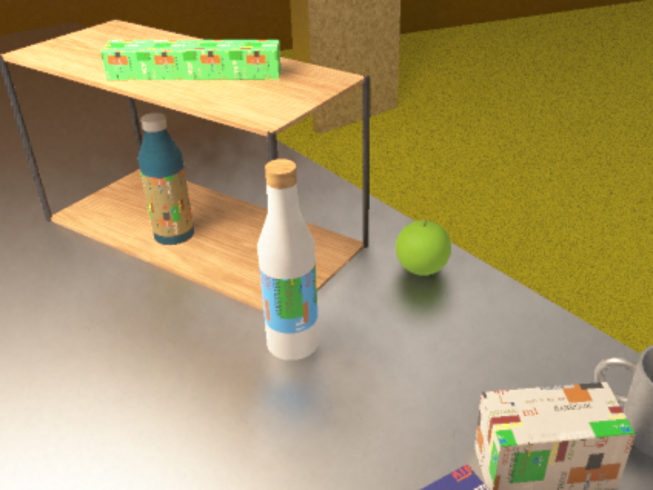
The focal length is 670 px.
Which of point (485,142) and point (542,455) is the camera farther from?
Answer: point (485,142)
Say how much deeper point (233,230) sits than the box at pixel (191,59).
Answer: ~19.3 cm
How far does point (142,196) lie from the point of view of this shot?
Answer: ~107.0 cm
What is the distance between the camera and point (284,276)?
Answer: ~70.3 cm
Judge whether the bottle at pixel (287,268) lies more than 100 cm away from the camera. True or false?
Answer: false
